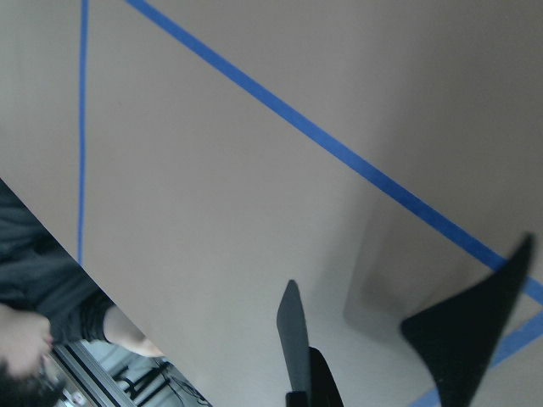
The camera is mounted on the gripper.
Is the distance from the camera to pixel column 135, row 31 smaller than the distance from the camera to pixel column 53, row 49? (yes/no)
yes
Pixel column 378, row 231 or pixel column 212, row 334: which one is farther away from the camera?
pixel column 212, row 334
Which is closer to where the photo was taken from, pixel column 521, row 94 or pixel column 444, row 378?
pixel column 521, row 94
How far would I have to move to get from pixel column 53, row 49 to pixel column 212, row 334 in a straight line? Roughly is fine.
approx. 0.33 m
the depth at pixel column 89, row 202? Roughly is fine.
approx. 0.47 m
